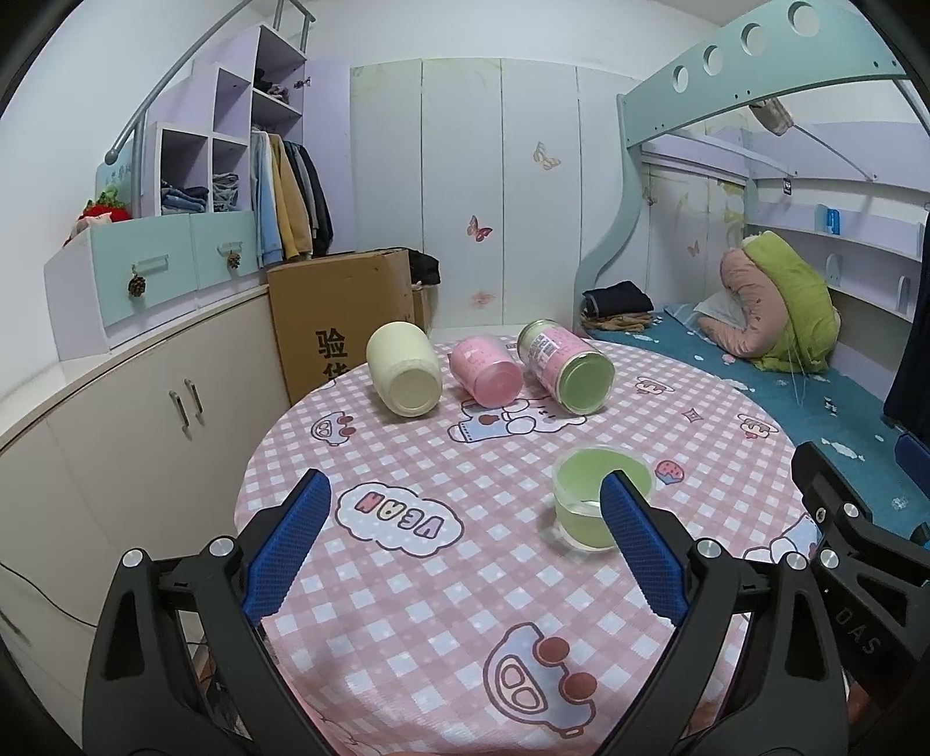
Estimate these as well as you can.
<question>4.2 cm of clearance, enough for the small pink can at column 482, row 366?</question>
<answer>no</answer>
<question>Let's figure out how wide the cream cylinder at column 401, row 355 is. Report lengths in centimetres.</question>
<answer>6.9 cm</answer>
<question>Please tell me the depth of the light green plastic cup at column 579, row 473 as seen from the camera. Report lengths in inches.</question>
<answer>8.9 in</answer>
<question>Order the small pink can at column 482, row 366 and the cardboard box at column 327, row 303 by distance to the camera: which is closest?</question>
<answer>the small pink can</answer>
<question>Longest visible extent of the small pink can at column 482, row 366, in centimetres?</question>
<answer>8.6 cm</answer>
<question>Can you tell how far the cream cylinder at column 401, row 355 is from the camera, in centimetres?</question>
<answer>34.8 cm</answer>
